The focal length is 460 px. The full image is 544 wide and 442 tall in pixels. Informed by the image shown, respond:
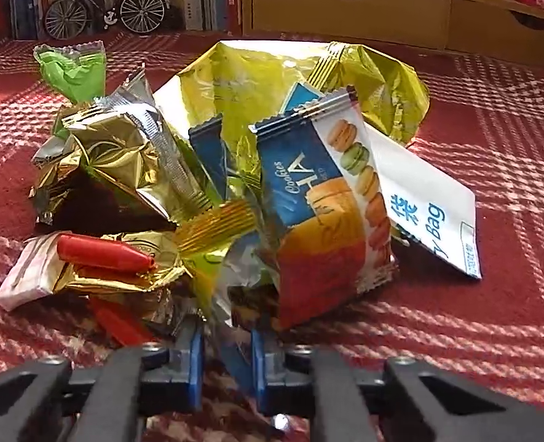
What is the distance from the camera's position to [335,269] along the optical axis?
170mm

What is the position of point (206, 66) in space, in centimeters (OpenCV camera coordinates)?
(-3.3, -8.0, 22.4)

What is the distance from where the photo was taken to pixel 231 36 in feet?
1.79

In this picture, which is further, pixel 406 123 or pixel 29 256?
pixel 406 123

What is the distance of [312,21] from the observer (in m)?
0.53

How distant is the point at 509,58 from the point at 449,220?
0.40 metres

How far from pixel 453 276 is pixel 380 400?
0.442 ft

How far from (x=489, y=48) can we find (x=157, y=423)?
553 mm

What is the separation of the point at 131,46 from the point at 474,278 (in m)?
0.47

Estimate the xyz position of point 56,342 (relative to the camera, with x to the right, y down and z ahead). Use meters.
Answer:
(-0.087, 0.050, 0.168)

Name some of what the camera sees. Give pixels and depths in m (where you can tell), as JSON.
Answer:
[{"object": "cookie packet", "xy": [324, 219], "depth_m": 0.159}, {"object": "silvery wrapper", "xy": [231, 317]}, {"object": "white bag", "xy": [427, 207], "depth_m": 0.221}]

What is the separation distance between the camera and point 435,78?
0.42m

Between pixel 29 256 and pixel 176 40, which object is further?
pixel 176 40

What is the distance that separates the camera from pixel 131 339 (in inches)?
6.46

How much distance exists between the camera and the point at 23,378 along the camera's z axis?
0.246 feet

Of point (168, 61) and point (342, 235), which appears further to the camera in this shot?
point (168, 61)

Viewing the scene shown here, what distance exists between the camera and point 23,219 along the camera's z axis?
22.9cm

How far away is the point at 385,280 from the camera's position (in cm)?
19.7
